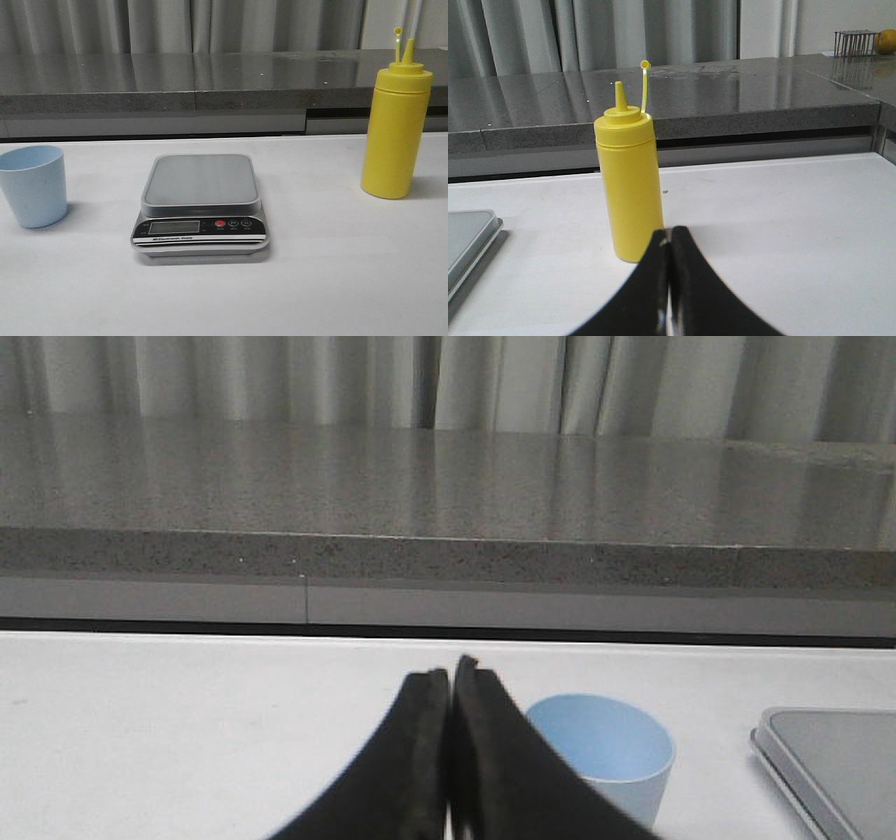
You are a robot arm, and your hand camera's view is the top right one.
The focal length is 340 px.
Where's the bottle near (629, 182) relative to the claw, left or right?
Left.
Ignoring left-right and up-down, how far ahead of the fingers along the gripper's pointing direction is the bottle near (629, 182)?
224 mm.
